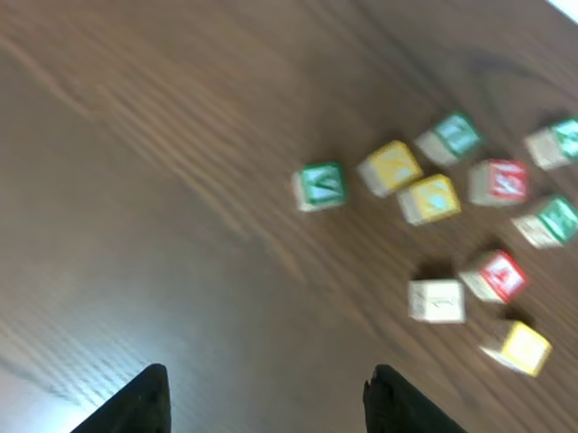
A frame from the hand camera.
State whether the cube at [450, 140] appears left or right of the gripper.
Looks like right.
Left of the end effector or right of it, where's the yellow block at [433, 192]?
For the yellow block at [433, 192], it's right.
What's the forward offset of the cube at [450, 140] from the fingertips along the tool axis?
10.7 in ahead.
